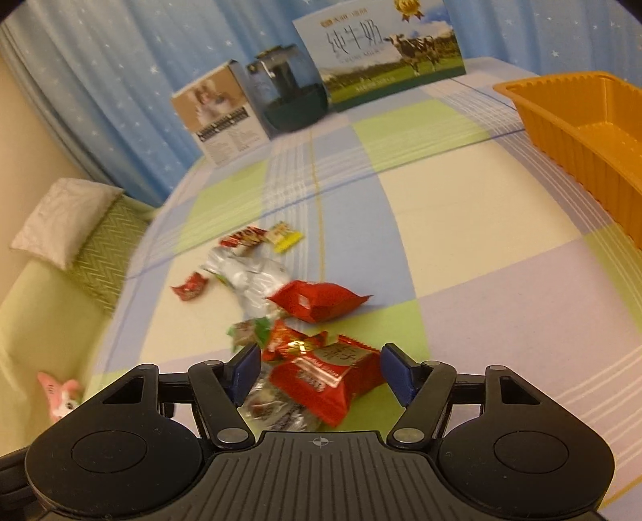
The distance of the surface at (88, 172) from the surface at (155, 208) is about 45.8 cm.
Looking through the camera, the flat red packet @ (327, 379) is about 14.5 cm away.
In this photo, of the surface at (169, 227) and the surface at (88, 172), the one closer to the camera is the surface at (169, 227).
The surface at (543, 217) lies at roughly 18.9 cm from the camera.
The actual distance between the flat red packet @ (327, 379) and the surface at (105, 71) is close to 132.8 cm.
